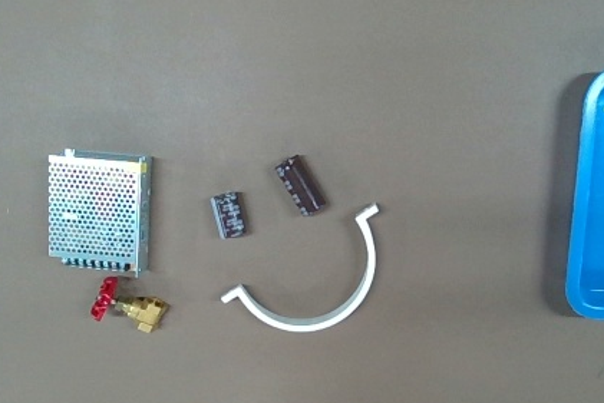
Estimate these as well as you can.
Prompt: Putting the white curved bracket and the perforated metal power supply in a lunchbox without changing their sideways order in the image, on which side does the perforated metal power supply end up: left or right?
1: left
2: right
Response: 1

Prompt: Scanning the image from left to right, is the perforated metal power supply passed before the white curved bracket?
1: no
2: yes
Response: 2

